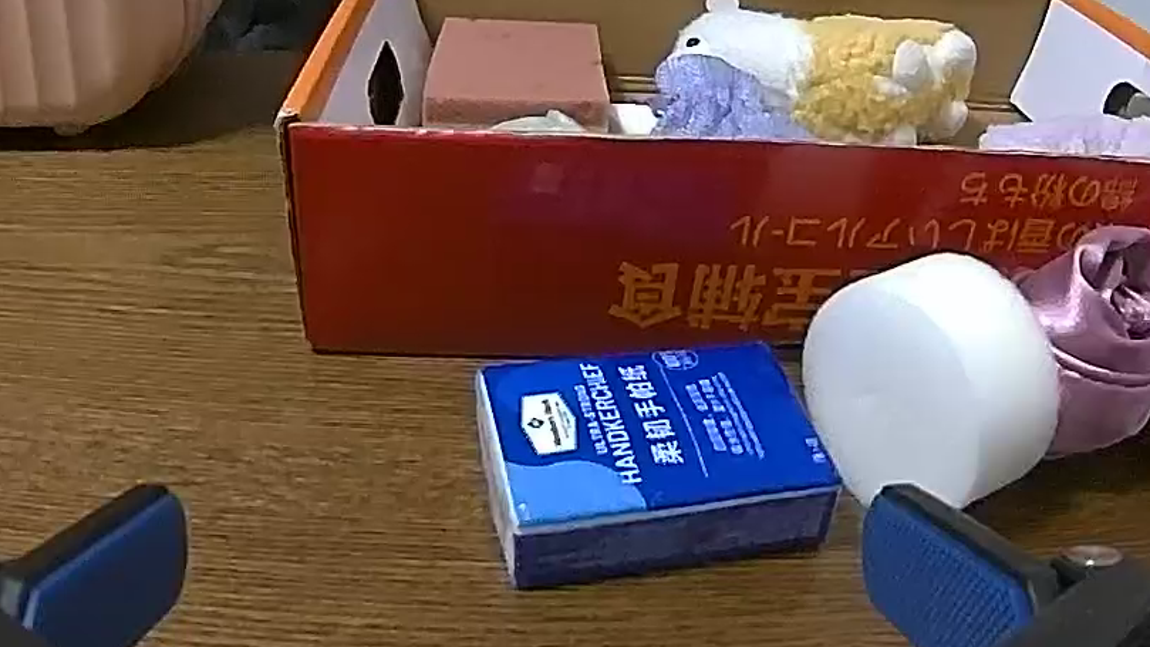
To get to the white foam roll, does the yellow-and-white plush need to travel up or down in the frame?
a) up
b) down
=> b)
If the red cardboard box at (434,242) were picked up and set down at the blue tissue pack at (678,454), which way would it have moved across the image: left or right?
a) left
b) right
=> b)
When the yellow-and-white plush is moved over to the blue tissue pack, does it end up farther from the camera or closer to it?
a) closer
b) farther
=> a)
